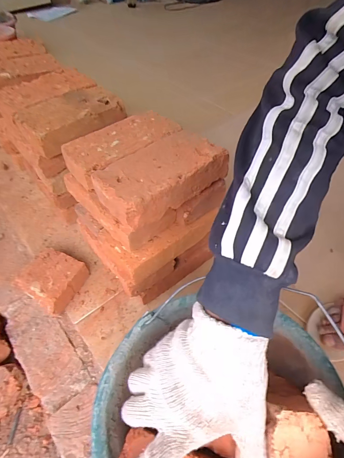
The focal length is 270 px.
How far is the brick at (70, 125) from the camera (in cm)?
51.3
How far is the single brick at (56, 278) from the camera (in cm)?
53.5
